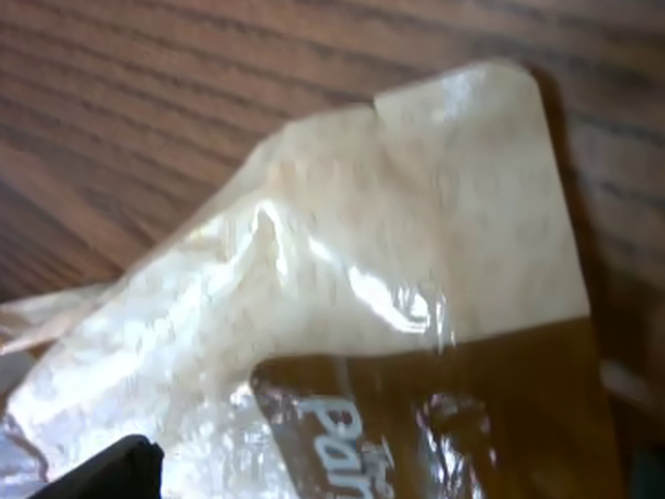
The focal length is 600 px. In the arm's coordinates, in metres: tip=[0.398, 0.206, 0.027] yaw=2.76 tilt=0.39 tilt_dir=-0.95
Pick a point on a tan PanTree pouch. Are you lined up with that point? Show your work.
Tan PanTree pouch: at (338, 344)
Spot straight below the gripper: (447, 409)
Offset right in the picture: about -0.023 m
Offset up in the picture: about 0.010 m
Picture right, in the arm's axes = (cos(yaw), sin(yaw)) = (cos(2.76), sin(2.76)) = (-0.928, 0.372)
Picture up, in the arm's axes = (-sin(yaw), cos(yaw)) = (-0.372, -0.928)
Move = offset right * picture right + offset up * picture up = -0.023 * (-0.928, 0.372) + 0.010 * (-0.372, -0.928) = (0.018, -0.018) m
Goal = tip + move = (0.398, 0.206) + (0.018, -0.018) = (0.416, 0.188) m
Length of the move = sqrt(0.018^2 + (-0.018)^2) = 0.025 m
Lined up (within 0.02 m)? 0.025 >= 0.02, so no
